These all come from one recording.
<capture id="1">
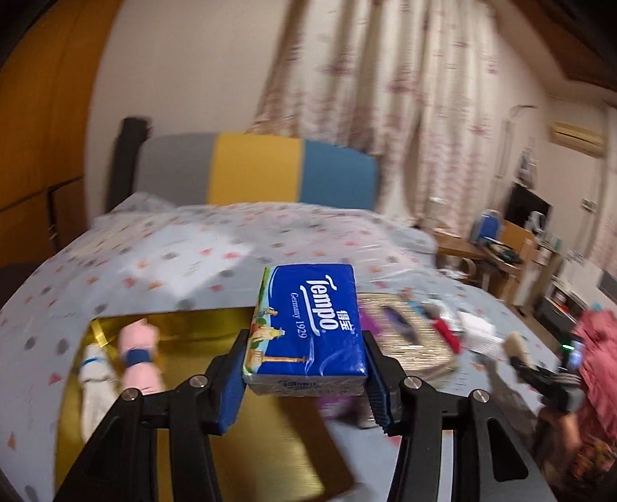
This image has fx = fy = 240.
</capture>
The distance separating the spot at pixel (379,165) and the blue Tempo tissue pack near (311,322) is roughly 1248 millimetres.
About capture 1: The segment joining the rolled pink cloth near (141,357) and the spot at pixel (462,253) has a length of 1309 millimetres.
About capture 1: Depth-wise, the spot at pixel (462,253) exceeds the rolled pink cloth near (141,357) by 846 millimetres.
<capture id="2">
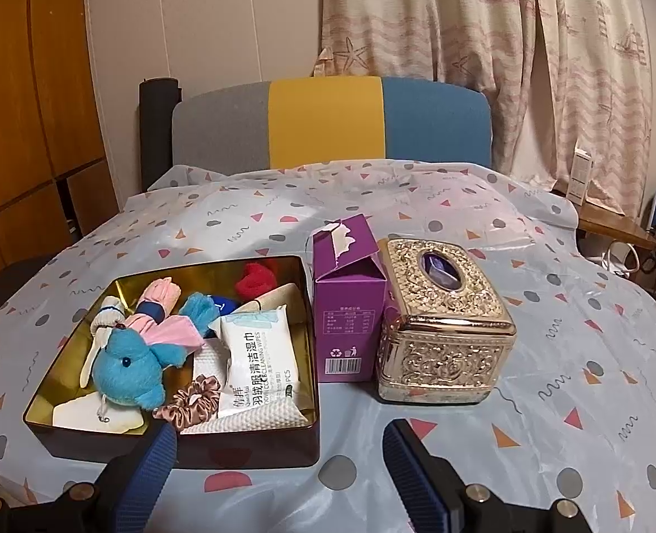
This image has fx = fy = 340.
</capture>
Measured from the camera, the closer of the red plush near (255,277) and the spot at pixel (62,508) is the spot at pixel (62,508).
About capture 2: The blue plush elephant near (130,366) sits 248 millimetres from the camera.
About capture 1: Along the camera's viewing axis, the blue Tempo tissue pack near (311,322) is 99 millimetres out.
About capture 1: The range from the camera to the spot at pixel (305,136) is 1147 millimetres.
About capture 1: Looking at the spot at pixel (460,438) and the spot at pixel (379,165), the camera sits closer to the spot at pixel (460,438).
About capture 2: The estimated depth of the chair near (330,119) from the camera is 1062 millimetres.
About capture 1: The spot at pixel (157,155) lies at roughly 868 millimetres from the camera.
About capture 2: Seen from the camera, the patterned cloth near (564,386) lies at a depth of 318 millimetres.
